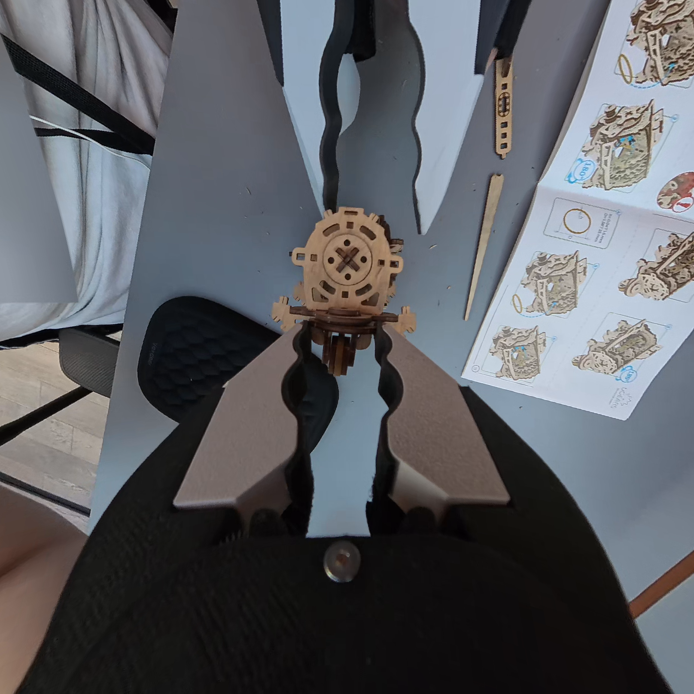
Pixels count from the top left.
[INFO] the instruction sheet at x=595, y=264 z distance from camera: 216 mm
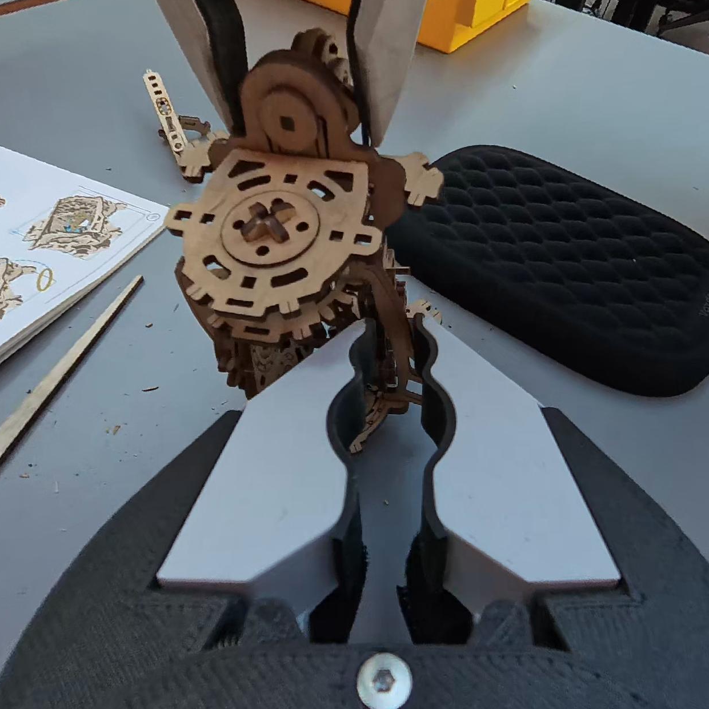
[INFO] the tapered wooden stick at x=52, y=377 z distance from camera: 195 mm
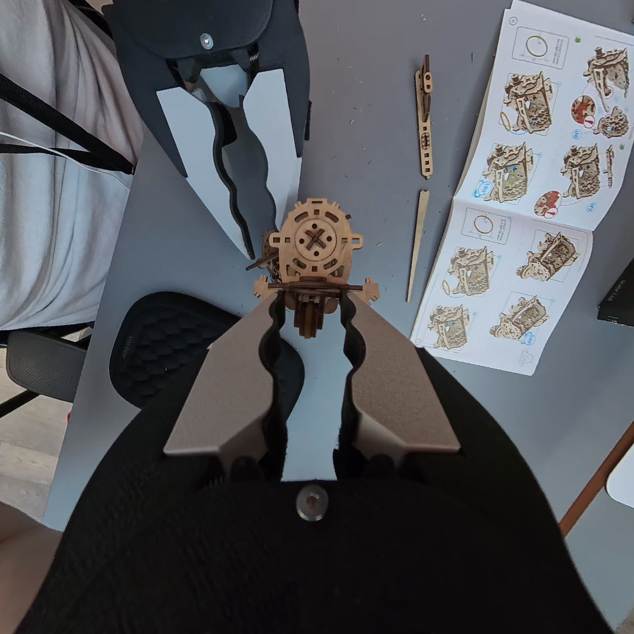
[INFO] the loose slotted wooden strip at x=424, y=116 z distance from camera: 226 mm
